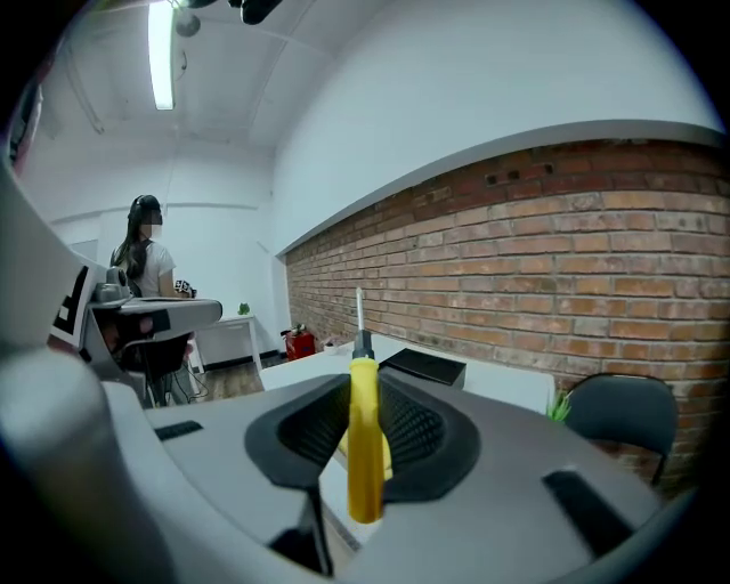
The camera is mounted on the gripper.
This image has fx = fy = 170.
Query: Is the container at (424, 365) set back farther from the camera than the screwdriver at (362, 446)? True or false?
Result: true
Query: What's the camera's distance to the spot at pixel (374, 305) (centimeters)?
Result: ~92.5 centimeters
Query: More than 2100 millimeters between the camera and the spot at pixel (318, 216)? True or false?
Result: false
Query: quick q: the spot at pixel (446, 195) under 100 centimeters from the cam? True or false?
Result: true
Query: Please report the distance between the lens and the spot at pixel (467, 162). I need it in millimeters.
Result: ~432 millimeters
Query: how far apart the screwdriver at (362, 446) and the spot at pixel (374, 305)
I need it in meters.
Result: ~0.841 meters
